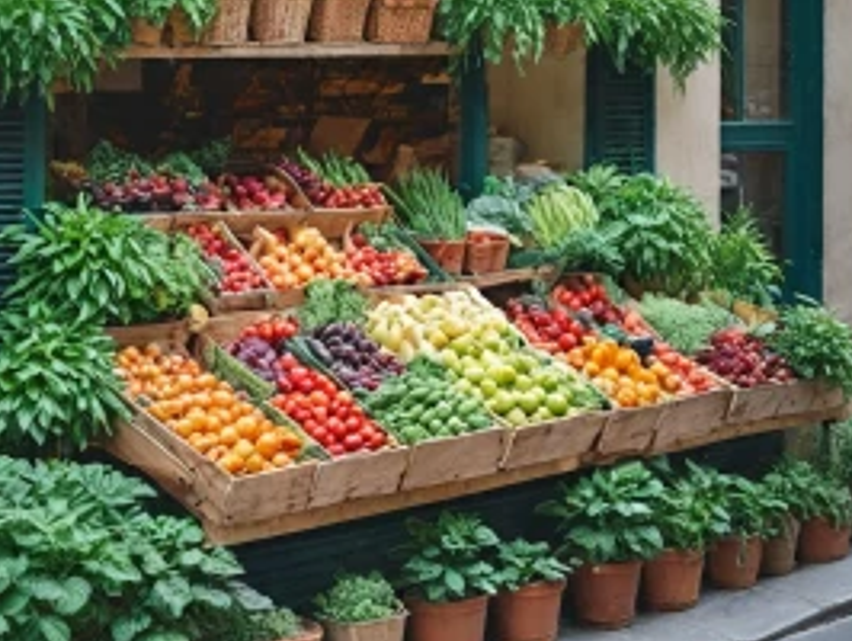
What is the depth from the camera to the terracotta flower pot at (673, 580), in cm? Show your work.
Opposite edges: (673, 549), (673, 612)
Actual size parallel to the image plane ≈ 28.1 cm
Size in the image = 612 − 549 = 63 px
Focal length ≈ 2110 px
Depth = focal length × actual size ÷ size in the image = 2110 × 28.1 ÷ 63 = 941.1 cm
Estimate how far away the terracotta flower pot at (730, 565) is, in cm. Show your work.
Opposite edges: (706, 561), (761, 561)
Actual size parallel to the image plane ≈ 26.0 cm
Size in the image = 761 − 706 = 55 px
Depth = focal length × actual size ÷ size in the image = 2110 × 26.0 ÷ 55 = 997.5 cm
